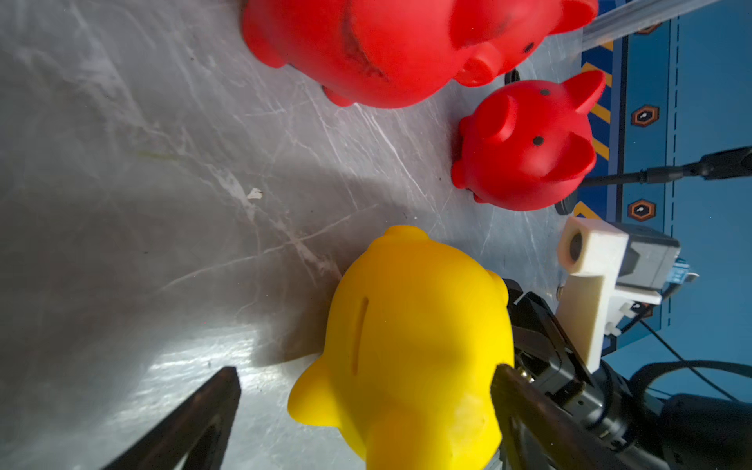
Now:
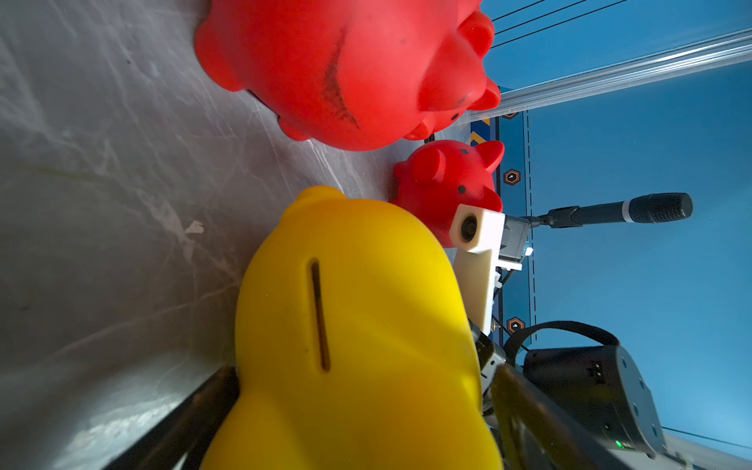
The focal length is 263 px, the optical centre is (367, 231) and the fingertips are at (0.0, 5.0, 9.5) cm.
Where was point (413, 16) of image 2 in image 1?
out of view
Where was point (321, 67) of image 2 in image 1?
[336, 24]
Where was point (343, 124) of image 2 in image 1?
[372, 80]
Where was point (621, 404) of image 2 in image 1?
out of view
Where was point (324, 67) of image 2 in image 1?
[339, 23]
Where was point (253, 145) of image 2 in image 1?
[301, 116]
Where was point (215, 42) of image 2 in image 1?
[256, 24]
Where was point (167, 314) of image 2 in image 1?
[238, 263]
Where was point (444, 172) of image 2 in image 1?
[515, 124]
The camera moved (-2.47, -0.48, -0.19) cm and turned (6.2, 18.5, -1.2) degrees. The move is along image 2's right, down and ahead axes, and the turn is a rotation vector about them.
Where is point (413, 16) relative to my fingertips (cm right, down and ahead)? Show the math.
Match in image 1: out of view, so can't triangulate
Estimated depth ≈ 9.6 cm
Right of the camera ≈ 1.7 cm
Down from the camera ≈ -7.3 cm
From the fingertips = (right, down, depth) - fingertips = (1.7, -7.3, 9.6) - (0.0, 5.0, 9.5) = (1.7, -12.3, 0.1) cm
If I closed now, would that point be between the fingertips? no
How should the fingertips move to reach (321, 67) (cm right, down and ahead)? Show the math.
Match in image 1: (336, 24)
Lens distortion: small
Corrected for the turn = (336, 24) rotated by (-6.2, -18.5, 1.2) degrees = (254, 50)
Shift in x = 254 - 321 = -67 px
Pixels from centre = 254 - 367 = -113 px
Depth = (focal length × move right - pixels from centre × move ahead) / shift = (263 × (-2.47) - (-113) × (-0.19)) / (-67) = (-649.61 - 21.47) / (-67) = -671.08 / (-67) = 10.0 cm
Right of the camera ≈ -1.7 cm
Down from the camera ≈ -5.8 cm
From the fingertips = (right, down, depth) - fingertips = (-1.7, -5.8, 10.0) - (0.0, 5.0, 9.5) = (-1.7, -10.8, 0.5) cm
If I closed now, would that point be between the fingertips? no
